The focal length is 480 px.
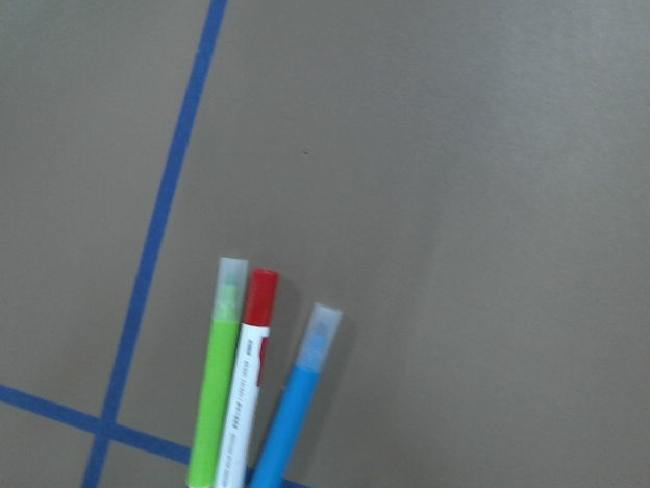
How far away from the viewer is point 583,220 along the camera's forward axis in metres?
0.256

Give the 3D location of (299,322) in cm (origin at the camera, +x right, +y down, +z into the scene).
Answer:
(-1.5, 4.5, 27.3)

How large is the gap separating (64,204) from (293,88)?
0.156m

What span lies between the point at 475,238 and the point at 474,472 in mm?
126

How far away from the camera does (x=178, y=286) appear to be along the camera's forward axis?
0.925 ft

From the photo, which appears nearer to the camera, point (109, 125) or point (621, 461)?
point (621, 461)

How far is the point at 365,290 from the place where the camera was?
0.269 metres

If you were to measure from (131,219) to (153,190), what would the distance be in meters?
0.022

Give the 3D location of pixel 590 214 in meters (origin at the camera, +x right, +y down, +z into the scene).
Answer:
(0.141, -0.016, 0.256)

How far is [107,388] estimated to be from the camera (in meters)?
0.285

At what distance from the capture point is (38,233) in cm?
29.3

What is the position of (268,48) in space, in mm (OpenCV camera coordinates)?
(-33, -114, 280)

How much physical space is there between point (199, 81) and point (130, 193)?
0.078m

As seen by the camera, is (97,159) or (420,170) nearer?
(420,170)

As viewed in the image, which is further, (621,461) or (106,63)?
(106,63)

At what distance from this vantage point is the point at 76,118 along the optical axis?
11.51 inches

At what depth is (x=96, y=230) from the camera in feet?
0.946

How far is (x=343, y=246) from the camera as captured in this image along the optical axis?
0.271 m

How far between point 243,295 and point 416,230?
4.12 inches

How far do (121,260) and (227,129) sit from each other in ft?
0.328

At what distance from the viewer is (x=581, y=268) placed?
0.255m
